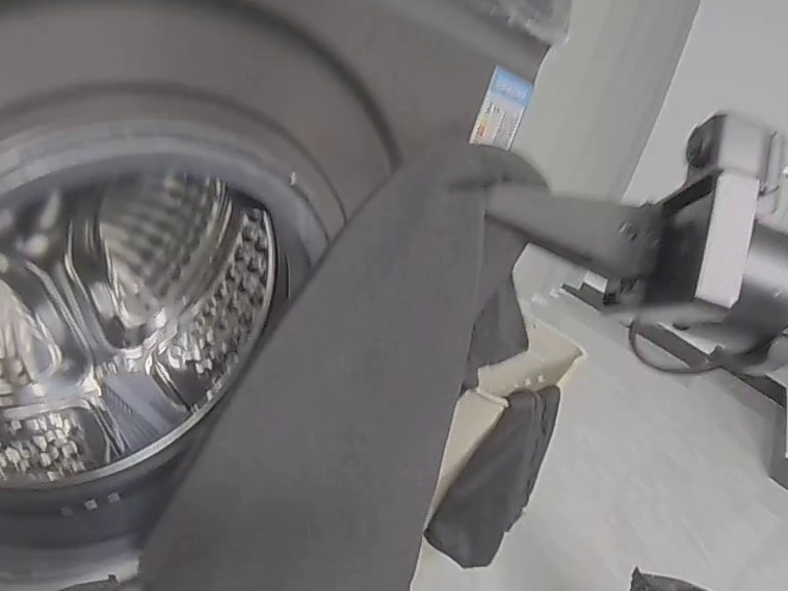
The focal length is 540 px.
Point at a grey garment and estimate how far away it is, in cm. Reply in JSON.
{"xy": [284, 548], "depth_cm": 23.0}
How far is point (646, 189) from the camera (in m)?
2.244
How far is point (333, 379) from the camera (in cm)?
22.3
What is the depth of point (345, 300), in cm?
22.0
